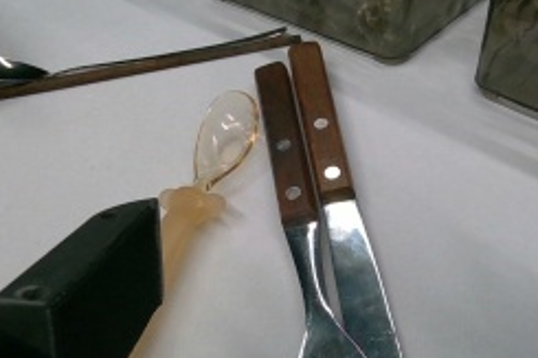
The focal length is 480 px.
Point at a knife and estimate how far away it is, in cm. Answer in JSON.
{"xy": [363, 301], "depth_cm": 14.9}
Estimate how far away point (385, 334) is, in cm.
14.1
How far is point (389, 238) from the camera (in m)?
0.17
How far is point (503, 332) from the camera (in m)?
0.14
